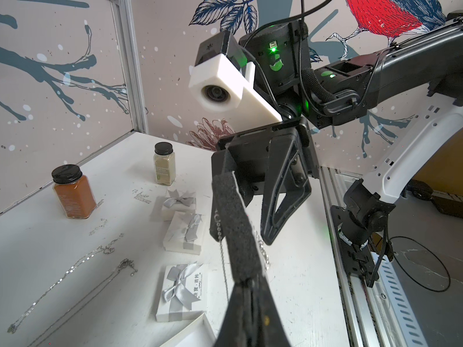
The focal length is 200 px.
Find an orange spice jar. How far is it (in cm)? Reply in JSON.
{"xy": [72, 188], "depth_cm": 37.6}
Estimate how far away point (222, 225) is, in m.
0.093
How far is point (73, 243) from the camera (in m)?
0.376
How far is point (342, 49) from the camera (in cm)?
55.6
